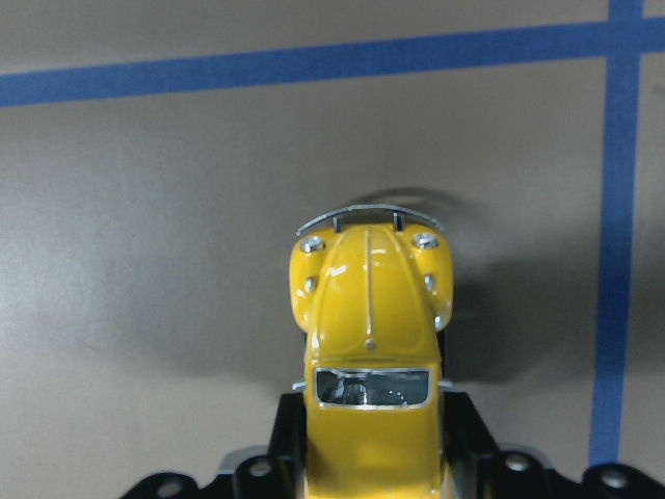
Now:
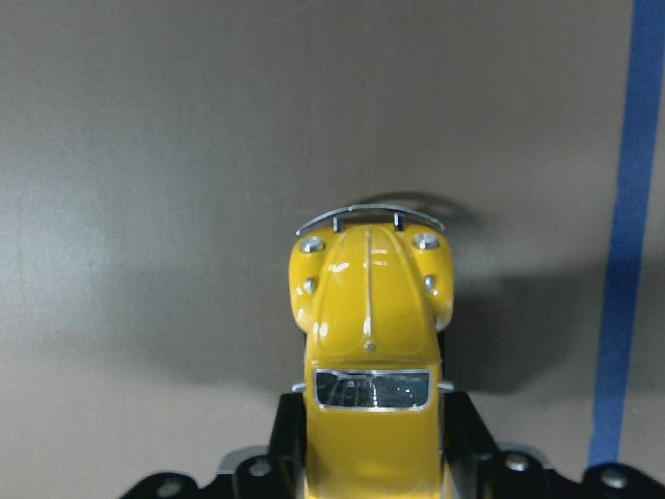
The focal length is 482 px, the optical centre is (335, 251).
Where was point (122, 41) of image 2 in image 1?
[141, 254]
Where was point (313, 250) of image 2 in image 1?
moved
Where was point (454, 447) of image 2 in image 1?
on the gripper
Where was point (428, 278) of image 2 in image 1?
moved
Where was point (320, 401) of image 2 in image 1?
moved
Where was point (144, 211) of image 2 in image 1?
[168, 396]
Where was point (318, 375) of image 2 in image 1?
moved
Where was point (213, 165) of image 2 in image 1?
[229, 356]
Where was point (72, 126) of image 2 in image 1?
[99, 326]
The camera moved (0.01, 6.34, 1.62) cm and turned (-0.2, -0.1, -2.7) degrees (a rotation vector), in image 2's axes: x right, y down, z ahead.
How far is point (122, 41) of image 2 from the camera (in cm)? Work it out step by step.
Match in image 1: (141, 254)
Lens distortion: small
Corrected for the turn = (141, 254) rotated by (0.2, 0.1, 2.7) degrees = (142, 243)
Shift in y = 243 - 41 = 202 px
Pixels from centre = 243 - 251 = -8 px
Depth = (focal length * move down - pixels from centre * move ahead) / shift = (482 * 6.34 - (-8) * 1.62) / 202 = (3055.88 - (-12.96)) / 202 = 3068.84 / 202 = 15.2 cm
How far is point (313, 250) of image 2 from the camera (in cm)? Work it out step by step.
Match in image 1: it moved, so can't triangulate
Estimated depth ~ 13.7 cm
